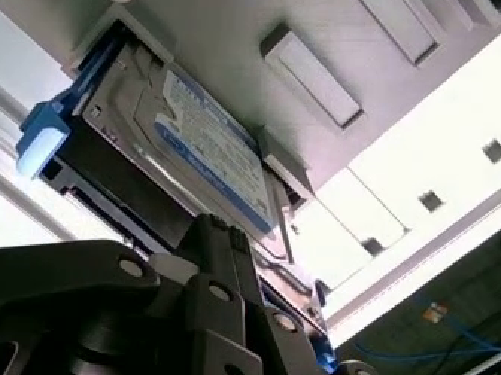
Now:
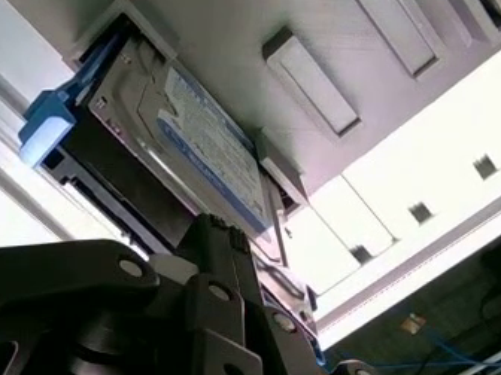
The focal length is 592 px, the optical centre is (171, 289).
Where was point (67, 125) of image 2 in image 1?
[62, 136]
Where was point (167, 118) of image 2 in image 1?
[165, 121]
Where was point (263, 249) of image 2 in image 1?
[267, 247]
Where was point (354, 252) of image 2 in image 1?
[365, 244]
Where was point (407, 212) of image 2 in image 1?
[417, 201]
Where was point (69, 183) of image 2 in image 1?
[68, 193]
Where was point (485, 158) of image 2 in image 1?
[493, 142]
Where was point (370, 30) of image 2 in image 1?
[368, 20]
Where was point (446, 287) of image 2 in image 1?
[467, 274]
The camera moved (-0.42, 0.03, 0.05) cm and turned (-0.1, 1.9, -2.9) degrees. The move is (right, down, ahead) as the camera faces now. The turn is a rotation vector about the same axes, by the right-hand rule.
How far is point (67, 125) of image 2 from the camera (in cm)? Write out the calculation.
In image 1: (62, 136)
Lens distortion: small
With the camera's turn undone = (62, 136) rotated by (0.1, -1.9, 2.9) degrees = (50, 128)
Shift in x = 50 - 67 = -17 px
Pixels from centre = 50 - 171 = -121 px
Depth = (focal length × move right - pixels from centre × move ahead) / shift = (592 × (-0.42) - (-121) × 0.05) / (-17) = (-248.64 - (-6.05)) / (-17) = -242.59 / (-17) = 14.3 cm
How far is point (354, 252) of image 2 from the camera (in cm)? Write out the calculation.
In image 1: (365, 244)
Lens distortion: small
With the camera's turn undone = (365, 244) rotated by (0.1, -1.9, 2.9) degrees = (346, 253)
Shift in x = 346 - 354 = -8 px, too small to triangulate
Depth by eye ≈ 34.7 cm
